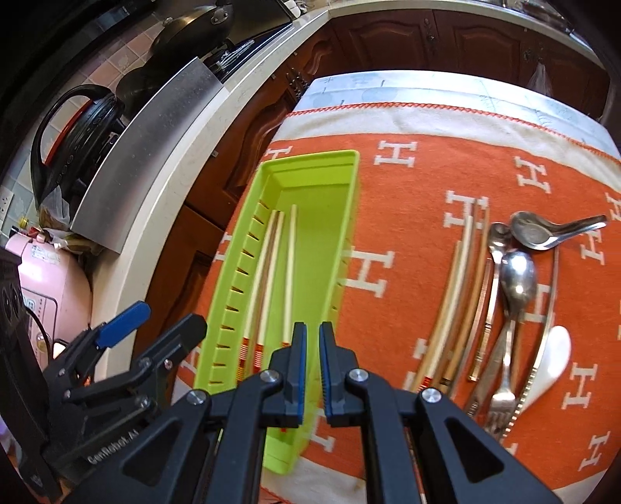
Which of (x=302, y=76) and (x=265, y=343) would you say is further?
(x=302, y=76)

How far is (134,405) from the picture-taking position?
6.4 centimetres

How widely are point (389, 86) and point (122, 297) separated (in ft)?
1.65

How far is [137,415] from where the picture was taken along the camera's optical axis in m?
0.06

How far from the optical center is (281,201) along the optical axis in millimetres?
281

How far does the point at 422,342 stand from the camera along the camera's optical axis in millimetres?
174

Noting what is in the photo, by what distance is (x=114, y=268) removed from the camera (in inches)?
9.92

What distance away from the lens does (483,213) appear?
0.18 meters

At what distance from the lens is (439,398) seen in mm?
62

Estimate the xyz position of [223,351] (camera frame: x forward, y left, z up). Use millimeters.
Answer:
(222, 90, -86)

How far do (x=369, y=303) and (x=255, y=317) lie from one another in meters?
0.12

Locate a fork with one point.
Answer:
(503, 396)

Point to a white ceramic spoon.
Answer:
(555, 357)

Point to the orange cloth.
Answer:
(408, 217)

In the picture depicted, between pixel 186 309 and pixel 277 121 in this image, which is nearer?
pixel 186 309

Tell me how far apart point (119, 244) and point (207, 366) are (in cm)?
21.2

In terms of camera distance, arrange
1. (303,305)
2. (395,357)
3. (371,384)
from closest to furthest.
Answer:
(371,384) < (395,357) < (303,305)

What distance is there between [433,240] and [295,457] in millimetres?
222

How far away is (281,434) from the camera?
7.38 inches

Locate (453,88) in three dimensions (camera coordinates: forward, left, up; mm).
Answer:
(248, -230, 290)
